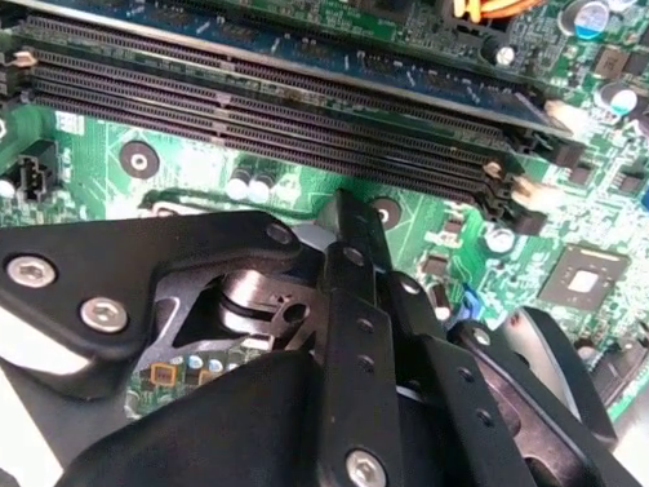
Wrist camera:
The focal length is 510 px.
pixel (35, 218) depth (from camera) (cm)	16
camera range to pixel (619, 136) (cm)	15
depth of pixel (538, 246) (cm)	17
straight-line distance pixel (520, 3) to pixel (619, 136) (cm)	7
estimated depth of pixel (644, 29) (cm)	13
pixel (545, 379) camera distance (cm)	13
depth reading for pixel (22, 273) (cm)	7
